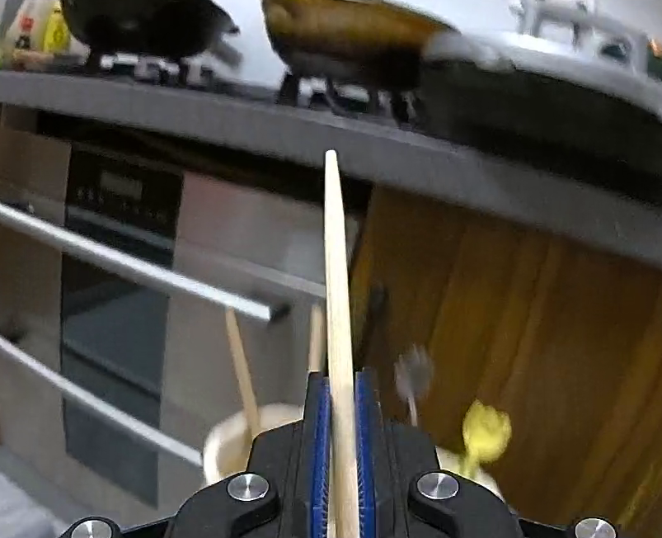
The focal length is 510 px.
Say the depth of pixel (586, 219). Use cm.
Approximately 38.1cm

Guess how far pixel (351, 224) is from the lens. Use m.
Approximately 0.476m

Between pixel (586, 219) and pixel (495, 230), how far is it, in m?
Approximately 0.085m

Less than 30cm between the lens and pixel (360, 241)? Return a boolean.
False

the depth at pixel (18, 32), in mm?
Approximately 1102mm

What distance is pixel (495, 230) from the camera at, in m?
Approximately 0.435m

